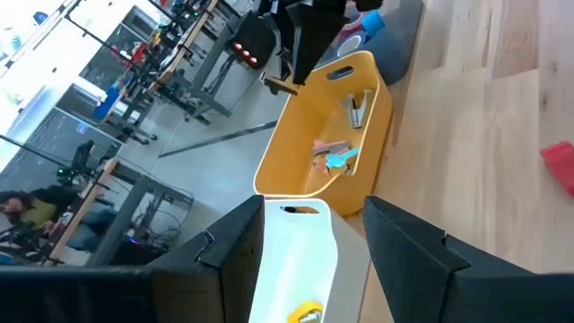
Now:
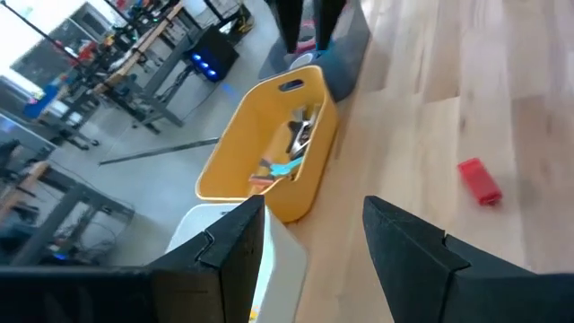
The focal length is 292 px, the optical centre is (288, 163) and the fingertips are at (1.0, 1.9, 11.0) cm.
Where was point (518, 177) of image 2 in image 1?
out of view
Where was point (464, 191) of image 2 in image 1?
[549, 180]
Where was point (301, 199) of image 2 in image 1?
[360, 191]
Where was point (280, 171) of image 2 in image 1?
[335, 163]
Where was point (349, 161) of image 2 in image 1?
[408, 147]
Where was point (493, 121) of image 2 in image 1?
out of view
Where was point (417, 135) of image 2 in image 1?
[487, 116]
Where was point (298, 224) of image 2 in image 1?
[358, 217]
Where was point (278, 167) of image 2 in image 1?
[333, 158]
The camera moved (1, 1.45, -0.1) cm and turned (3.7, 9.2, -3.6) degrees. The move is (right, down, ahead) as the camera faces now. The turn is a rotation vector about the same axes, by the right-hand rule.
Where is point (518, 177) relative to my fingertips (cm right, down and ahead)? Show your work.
In image 1: out of view, so can't triangulate
Estimated depth ≈ 23.4 cm
Right of the camera ≈ 18.8 cm
Down from the camera ≈ 1.1 cm
From the fingertips = (right, down, depth) - fingertips = (18.8, 1.1, 23.4) - (1.0, 1.9, 11.0) = (17.8, -0.8, 12.4) cm
Between the fingers? no
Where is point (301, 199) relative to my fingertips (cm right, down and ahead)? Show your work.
In image 1: (360, 191)
Lens distortion: small
Corrected for the turn = (360, 191) rotated by (-3.7, -9.2, 3.6) degrees = (310, 212)
Disparity in y = 212 - 199 = 13 px
Pixels from centre = 212 - 163 = 49 px
Depth = (focal length × move down - pixels from centre × move ahead) / disparity = (292 × 1.45 - 49 × (-0.1)) / 13 = (423.4 - (-4.9)) / 13 = 428.3 / 13 = 32.9 cm
Right of the camera = (x - centre x) × depth / focal length = (301 - 288) × 32.9 / 292 = 1.5 cm
Down from the camera = (y - centre y) × depth / focal length = (199 - 163) × 32.9 / 292 = 4.1 cm
From the fingertips = (right, down, depth) - fingertips = (1.5, 4.1, 32.9) - (1.0, 1.9, 11.0) = (0.5, 2.2, 21.9) cm
Between the fingers? no
